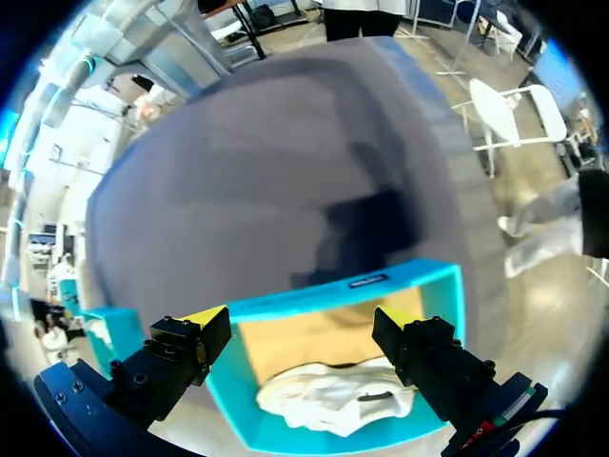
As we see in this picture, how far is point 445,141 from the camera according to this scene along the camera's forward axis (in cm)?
31.5

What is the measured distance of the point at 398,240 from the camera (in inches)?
12.77

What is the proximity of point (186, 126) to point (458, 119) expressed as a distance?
730mm

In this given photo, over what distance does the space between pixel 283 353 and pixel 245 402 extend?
13.5 cm

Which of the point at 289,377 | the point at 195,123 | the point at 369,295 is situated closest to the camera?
the point at 369,295

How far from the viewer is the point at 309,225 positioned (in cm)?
35.9

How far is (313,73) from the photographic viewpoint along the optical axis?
38.9 centimetres

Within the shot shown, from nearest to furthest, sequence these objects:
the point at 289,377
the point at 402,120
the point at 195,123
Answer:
1. the point at 289,377
2. the point at 402,120
3. the point at 195,123

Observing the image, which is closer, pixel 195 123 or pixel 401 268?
pixel 401 268

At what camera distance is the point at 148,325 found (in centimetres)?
43.0

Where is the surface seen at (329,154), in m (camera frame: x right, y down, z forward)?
(0.051, -0.150, 0.363)

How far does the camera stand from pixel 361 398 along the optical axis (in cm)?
21.6

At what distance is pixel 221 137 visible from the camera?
42.2 centimetres

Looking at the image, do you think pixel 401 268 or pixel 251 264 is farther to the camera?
pixel 251 264

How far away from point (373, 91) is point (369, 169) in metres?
0.209

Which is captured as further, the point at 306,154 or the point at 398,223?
the point at 306,154

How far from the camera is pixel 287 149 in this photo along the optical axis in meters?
0.382

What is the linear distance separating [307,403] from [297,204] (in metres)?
0.350

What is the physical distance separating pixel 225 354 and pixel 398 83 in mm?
687

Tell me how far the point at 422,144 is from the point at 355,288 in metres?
0.316

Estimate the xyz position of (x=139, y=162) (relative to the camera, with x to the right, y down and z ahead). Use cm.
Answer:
(-57.8, -25.0, 50.3)

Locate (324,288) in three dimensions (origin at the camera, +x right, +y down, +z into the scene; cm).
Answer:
(3.3, 8.6, 30.2)

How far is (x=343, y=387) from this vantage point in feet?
0.793
